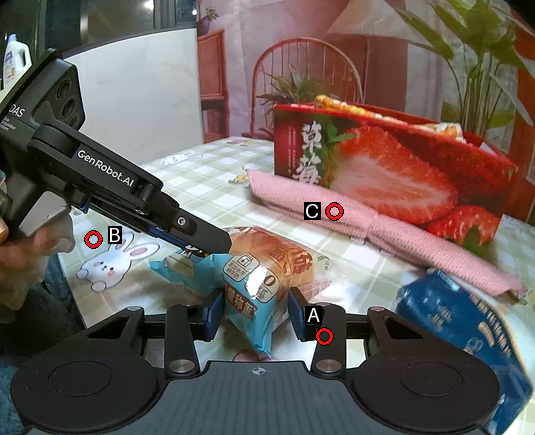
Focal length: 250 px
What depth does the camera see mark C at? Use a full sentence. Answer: The estimated depth of mark C from the camera is 28.3 centimetres.
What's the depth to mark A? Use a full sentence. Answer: Seen from the camera, mark A lies at a depth of 7.2 centimetres.
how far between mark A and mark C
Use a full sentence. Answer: Going straight from mark A to mark C covers 23.0 centimetres.
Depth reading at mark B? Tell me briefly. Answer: The scene depth at mark B is 29.9 centimetres.
